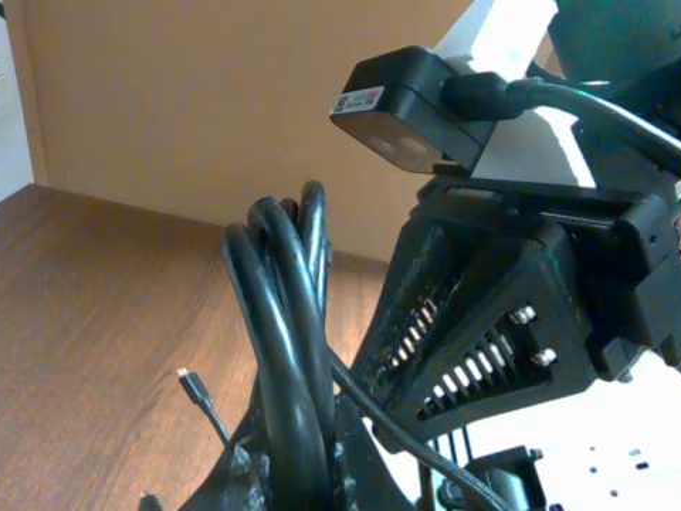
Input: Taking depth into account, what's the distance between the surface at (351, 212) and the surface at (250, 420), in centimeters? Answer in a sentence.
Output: Taking depth into account, the surface at (351, 212) and the surface at (250, 420) are 78.2 centimeters apart.
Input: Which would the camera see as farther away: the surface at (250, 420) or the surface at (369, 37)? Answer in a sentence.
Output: Measured from the camera, the farther of the surface at (250, 420) and the surface at (369, 37) is the surface at (369, 37).
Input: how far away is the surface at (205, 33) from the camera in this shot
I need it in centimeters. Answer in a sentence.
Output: The surface at (205, 33) is at a depth of 71.0 centimeters.
